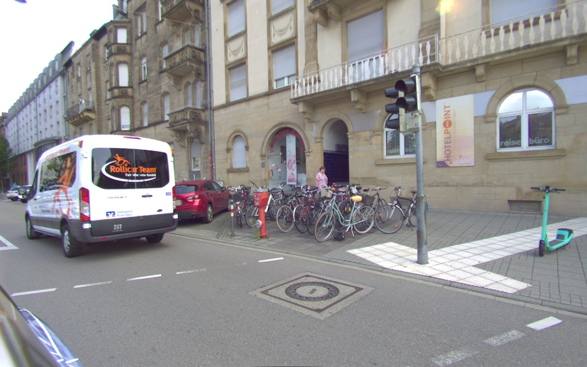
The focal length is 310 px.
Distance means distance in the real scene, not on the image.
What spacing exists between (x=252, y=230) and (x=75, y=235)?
4169 mm

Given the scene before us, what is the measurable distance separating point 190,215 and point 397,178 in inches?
303

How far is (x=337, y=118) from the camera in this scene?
1275 centimetres

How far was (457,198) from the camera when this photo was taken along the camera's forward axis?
9.83 meters

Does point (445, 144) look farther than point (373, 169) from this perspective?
No

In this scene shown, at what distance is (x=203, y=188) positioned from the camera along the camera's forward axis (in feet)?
34.0

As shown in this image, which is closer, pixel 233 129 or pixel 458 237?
pixel 458 237

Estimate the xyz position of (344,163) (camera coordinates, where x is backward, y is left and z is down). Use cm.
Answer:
(-1492, -272, -90)

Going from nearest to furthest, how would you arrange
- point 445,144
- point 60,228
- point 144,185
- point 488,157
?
1. point 144,185
2. point 60,228
3. point 488,157
4. point 445,144

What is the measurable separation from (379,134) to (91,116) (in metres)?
30.6

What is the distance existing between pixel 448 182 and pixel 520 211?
2069 millimetres

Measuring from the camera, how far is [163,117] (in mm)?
22936

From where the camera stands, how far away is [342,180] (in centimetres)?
1475

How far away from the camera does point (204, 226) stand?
9989 mm

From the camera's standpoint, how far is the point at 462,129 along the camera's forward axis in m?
9.76

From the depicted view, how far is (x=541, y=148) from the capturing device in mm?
8720

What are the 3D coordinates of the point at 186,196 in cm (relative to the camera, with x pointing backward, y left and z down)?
(-658, 222, 30)

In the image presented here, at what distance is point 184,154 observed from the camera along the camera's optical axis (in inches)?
262

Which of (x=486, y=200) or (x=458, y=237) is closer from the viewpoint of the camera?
(x=458, y=237)

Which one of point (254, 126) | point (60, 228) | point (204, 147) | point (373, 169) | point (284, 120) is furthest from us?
point (204, 147)

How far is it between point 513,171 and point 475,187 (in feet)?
3.52

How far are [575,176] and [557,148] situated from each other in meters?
0.84

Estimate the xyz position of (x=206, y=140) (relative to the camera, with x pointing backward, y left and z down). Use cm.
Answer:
(-1907, 516, -257)
